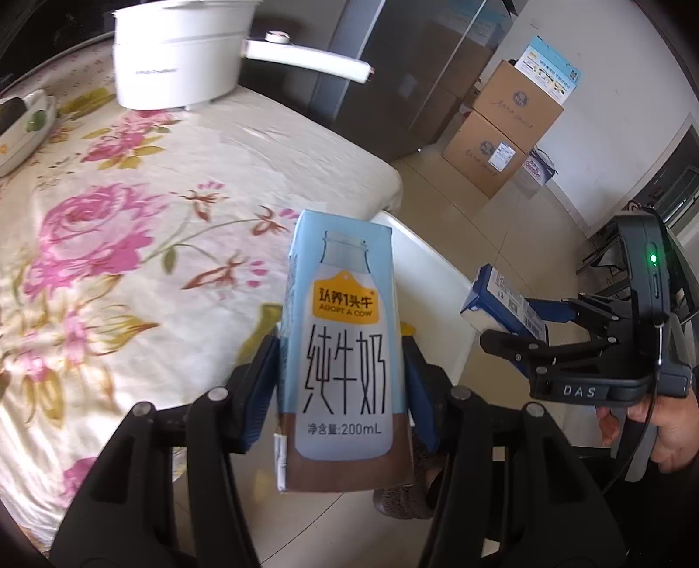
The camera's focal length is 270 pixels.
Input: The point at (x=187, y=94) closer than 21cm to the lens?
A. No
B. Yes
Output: A.
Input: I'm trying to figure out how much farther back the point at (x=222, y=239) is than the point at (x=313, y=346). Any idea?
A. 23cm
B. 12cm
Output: B.
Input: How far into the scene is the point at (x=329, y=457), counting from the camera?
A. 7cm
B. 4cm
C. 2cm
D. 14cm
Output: A.
